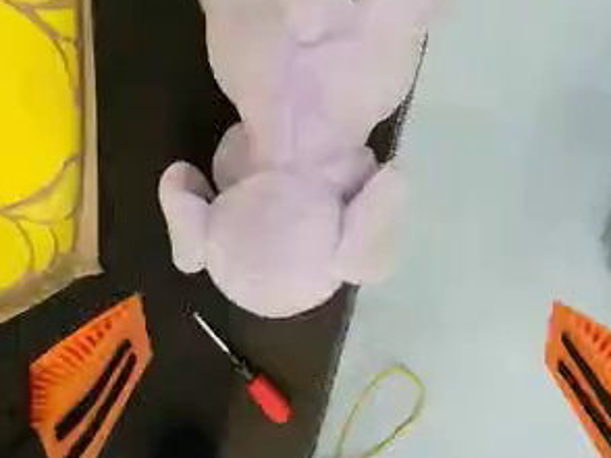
The estimated depth of the spot at (605, 9) from the camera is 941mm.
Between the spot at (291, 309) and the red-handled screwdriver seen at (264, 402), the one more in the foreground is the spot at (291, 309).
In terms of distance to the camera, between the spot at (279, 51) and the spot at (152, 107) the larger belongs to the spot at (152, 107).
The distance from the camera to the spot at (597, 223) is 1100mm.
Seen from the camera, the spot at (385, 304) lies at a depth of 1248mm.
From the viewpoint of this photo, the spot at (570, 5) is 948mm away.
